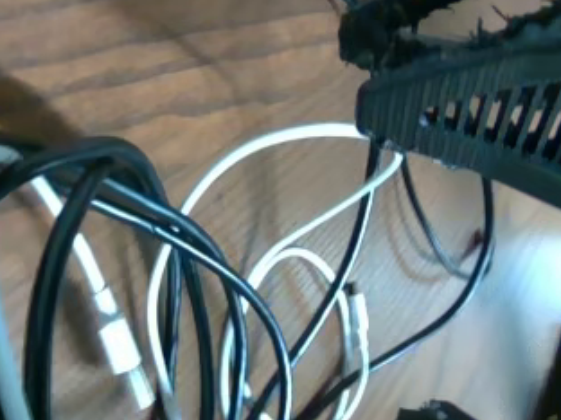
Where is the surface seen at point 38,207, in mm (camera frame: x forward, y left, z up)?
(156, 67, 1)

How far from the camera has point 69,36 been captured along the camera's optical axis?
0.557ft

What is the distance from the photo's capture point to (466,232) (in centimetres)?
44.0

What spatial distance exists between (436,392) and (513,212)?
0.231 metres

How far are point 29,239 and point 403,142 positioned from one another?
0.330ft

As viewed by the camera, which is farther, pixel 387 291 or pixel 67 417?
pixel 387 291

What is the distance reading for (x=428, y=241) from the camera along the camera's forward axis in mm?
380

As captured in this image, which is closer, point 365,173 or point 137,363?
point 137,363

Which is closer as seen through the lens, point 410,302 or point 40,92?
point 40,92

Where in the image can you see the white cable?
(284, 139)

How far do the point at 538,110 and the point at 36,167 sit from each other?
11.1 centimetres

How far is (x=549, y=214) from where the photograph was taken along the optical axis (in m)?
0.657

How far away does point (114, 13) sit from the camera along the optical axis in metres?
0.185

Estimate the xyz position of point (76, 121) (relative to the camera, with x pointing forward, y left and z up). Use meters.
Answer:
(0.169, 0.061, 0.027)

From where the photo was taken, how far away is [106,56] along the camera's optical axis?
181 mm

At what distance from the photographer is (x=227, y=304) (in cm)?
21.6

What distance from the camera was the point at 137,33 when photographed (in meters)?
0.193

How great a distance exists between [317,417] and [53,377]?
138 millimetres
